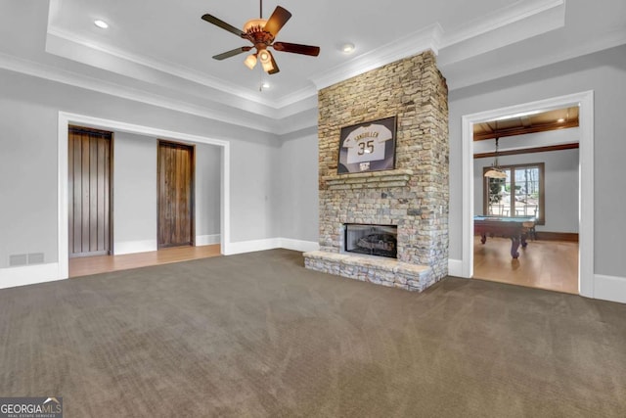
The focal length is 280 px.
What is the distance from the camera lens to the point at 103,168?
250 inches

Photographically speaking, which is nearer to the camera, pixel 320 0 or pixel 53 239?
pixel 320 0

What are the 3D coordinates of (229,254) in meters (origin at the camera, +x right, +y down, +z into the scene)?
(-1.89, 1.01, 6.32)

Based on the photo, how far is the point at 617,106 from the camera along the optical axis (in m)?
3.25

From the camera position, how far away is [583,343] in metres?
2.26

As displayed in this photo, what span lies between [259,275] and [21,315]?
2.65m

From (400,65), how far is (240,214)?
4529 millimetres

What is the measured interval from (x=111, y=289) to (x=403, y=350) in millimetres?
3737

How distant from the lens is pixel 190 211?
786 cm

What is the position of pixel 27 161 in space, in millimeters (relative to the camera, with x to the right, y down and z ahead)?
(-4089, -687, 4020)

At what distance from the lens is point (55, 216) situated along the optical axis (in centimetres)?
424

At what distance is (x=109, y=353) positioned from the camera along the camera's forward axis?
6.87ft

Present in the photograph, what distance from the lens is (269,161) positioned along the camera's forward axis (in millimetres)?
7203

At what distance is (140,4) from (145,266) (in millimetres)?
4052

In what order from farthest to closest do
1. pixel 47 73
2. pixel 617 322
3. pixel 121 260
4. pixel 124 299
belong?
pixel 121 260
pixel 47 73
pixel 124 299
pixel 617 322

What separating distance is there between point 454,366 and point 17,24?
5.32 meters

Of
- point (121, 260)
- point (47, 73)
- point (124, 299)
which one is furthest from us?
point (121, 260)

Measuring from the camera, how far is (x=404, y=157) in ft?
13.2

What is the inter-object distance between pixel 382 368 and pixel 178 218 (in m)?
7.09

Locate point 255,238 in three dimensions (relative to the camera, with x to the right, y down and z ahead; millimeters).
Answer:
(-1408, 722, 6895)

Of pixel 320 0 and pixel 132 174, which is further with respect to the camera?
pixel 132 174

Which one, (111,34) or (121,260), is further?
(121,260)

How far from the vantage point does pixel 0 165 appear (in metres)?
3.83
